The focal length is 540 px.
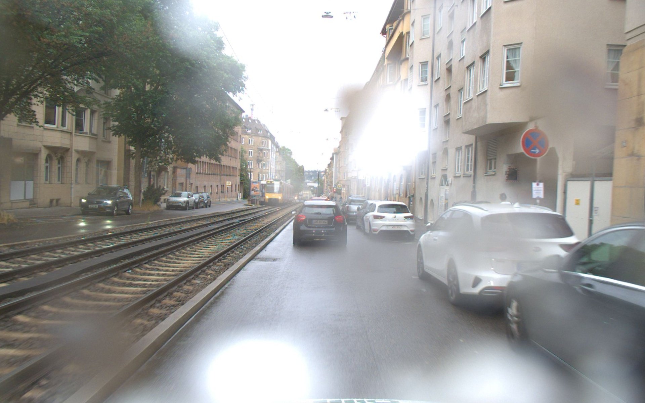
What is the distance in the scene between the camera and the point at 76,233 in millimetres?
19187

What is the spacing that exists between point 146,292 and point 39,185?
2665 centimetres

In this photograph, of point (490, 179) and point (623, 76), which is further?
point (490, 179)

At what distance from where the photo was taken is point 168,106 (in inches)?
1471

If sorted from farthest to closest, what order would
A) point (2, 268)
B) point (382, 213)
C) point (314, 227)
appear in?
point (382, 213)
point (314, 227)
point (2, 268)

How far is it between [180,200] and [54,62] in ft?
95.6

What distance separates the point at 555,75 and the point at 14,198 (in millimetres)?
27427

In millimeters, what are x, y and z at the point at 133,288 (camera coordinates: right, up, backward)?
(-3387, -1504, -9470)

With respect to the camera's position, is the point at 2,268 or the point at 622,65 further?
the point at 622,65

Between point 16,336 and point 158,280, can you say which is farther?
point 158,280

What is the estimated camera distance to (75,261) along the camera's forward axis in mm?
12016

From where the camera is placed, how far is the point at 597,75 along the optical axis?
17383mm

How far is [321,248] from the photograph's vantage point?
54.5 ft

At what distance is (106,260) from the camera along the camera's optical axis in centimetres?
1171

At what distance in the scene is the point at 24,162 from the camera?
31.8 metres

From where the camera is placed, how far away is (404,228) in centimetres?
2048

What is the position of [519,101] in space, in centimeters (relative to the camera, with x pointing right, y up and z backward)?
(624, 301, -1768)

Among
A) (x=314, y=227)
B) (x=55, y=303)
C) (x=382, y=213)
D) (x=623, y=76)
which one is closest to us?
(x=55, y=303)

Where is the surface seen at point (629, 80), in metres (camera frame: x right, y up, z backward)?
(6.57, 2.45, -11.83)

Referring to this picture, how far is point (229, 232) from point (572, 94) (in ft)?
46.1

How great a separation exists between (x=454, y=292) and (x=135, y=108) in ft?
109

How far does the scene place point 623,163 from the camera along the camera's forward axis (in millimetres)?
11855

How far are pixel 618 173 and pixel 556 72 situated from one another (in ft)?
20.7
